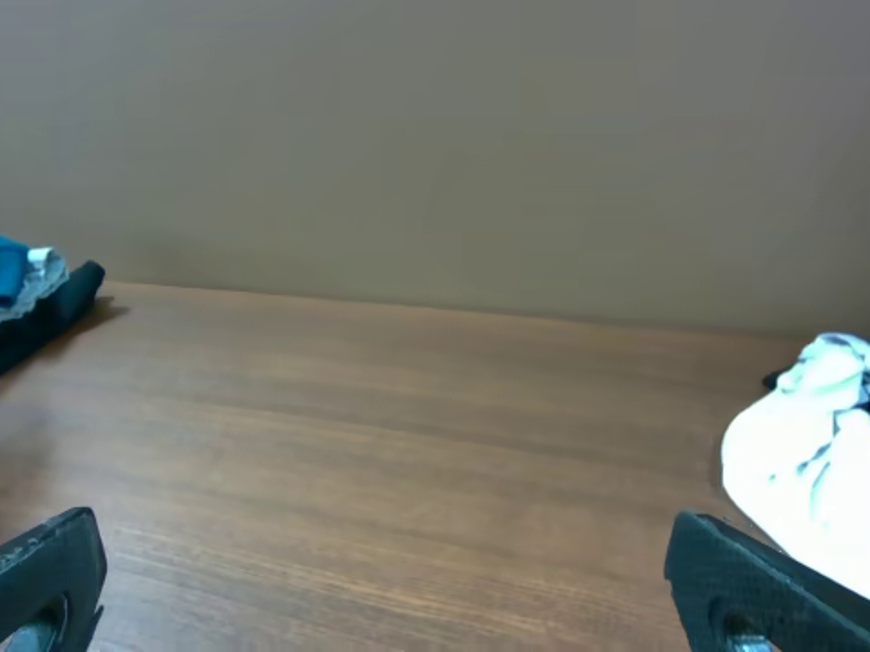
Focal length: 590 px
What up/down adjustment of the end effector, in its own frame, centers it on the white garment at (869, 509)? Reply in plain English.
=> For the arm to point straight at the white garment at (869, 509), its up/down shift in gripper coordinates is 169mm down.
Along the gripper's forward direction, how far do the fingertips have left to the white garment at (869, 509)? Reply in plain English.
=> Along where the gripper points, the separation between its tips and the white garment at (869, 509) is 195mm.
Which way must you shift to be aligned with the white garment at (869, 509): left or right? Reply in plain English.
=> Relative to the end effector, the white garment at (869, 509) falls on the right.
